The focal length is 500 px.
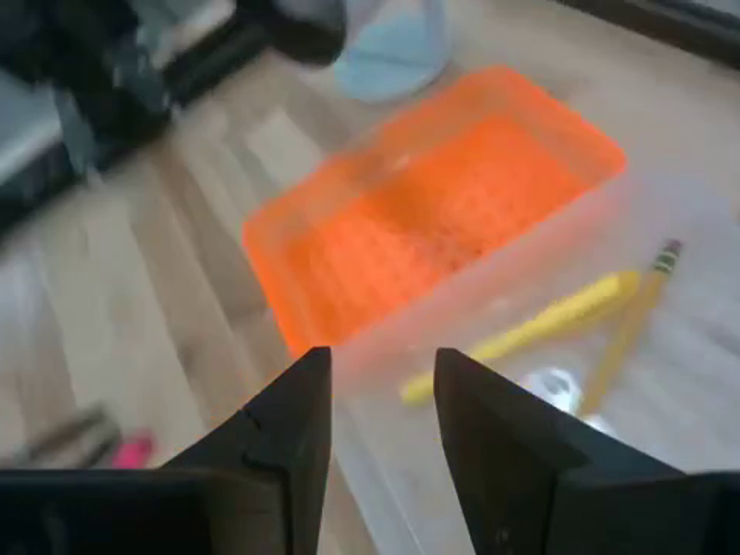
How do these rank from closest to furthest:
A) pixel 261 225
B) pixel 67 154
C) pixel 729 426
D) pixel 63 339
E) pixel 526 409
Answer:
pixel 526 409 < pixel 729 426 < pixel 261 225 < pixel 63 339 < pixel 67 154

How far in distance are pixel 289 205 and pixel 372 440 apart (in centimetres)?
17.2

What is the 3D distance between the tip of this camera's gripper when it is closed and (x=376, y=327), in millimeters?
158

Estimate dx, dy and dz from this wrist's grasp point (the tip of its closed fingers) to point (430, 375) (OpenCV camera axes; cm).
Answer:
(2.9, 3.4, 16.6)

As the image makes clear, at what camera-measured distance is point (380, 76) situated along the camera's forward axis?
16.69 inches

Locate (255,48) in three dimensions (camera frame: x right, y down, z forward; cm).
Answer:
(-12.1, -24.1, 52.2)

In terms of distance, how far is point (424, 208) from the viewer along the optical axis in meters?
0.34

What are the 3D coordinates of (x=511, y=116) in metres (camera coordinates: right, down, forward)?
(0.097, -0.112, 0.355)

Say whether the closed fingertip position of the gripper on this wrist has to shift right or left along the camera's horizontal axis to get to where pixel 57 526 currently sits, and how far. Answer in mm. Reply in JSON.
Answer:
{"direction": "left", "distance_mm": 26}

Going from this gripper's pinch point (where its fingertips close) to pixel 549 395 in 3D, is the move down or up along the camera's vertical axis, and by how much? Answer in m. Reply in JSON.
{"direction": "down", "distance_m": 0.040}

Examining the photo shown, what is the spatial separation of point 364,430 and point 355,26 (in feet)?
0.81

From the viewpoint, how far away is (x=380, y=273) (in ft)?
1.07

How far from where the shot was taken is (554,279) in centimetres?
28.7

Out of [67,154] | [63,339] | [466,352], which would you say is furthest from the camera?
[67,154]

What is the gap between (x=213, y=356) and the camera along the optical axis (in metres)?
0.34

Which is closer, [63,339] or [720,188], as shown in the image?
[720,188]

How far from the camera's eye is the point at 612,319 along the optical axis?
265 mm

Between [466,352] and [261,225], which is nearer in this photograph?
[466,352]

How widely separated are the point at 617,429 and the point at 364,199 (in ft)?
0.70

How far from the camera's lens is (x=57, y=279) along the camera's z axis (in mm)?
438

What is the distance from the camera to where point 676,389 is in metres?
0.24

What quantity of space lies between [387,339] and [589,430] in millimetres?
205

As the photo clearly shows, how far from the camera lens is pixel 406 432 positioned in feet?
0.88

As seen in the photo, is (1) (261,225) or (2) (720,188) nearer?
(2) (720,188)

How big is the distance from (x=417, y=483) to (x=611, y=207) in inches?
7.02

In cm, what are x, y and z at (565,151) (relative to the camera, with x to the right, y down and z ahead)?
(12.2, -7.9, 32.3)

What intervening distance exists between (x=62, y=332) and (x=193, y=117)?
244 mm
